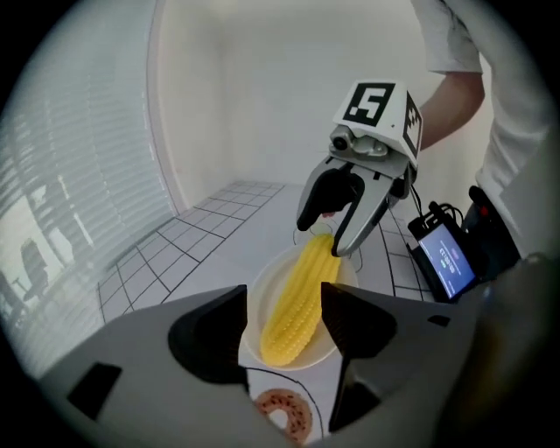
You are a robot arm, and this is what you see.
which of pixel (206, 168) and the plate located at (255, 292) does the camera see from farther away
Use a full sentence. Measured from the camera, the farther of pixel (206, 168) and the plate located at (255, 292) is pixel (206, 168).
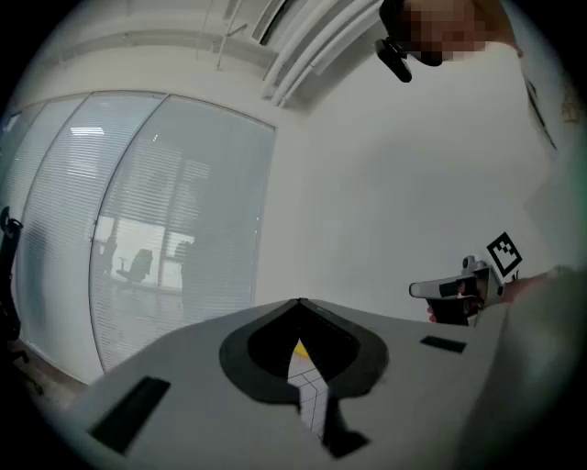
which of pixel (413, 189) and pixel (268, 135) does the camera see from farther away
Use a full sentence. Measured from the camera, the farther of pixel (413, 189) and pixel (268, 135) is pixel (268, 135).
